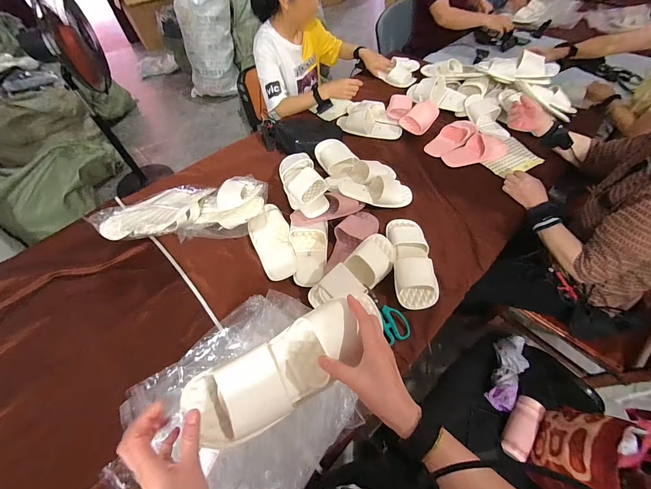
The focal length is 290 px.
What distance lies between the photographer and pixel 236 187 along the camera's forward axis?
81.9cm

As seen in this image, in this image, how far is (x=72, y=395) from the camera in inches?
25.74

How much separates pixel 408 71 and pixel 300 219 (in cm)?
93.8

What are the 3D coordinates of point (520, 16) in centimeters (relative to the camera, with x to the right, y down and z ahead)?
(121.4, -141.7, 178.6)

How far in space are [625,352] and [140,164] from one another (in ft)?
9.67

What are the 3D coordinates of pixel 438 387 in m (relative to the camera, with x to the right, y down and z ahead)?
(0.355, 0.451, 0.907)

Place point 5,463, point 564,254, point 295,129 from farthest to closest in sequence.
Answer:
point 295,129, point 564,254, point 5,463

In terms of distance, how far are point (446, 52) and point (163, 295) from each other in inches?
74.63

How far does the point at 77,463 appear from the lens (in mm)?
585

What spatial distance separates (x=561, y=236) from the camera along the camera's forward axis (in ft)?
2.53

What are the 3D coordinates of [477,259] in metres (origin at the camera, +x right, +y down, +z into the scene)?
(0.393, 0.039, 0.741)

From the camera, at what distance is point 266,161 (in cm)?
106.1

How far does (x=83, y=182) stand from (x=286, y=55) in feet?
3.91

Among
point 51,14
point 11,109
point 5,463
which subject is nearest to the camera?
point 5,463

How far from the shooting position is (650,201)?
59.7cm

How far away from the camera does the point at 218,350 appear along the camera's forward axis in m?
0.66

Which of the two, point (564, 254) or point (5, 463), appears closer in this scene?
point (5, 463)

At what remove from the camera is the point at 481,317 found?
4.030 feet

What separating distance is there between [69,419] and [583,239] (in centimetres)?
131.4

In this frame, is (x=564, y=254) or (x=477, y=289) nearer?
(x=564, y=254)

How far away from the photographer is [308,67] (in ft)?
4.33

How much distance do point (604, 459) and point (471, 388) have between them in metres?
0.31

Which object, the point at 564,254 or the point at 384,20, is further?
the point at 384,20
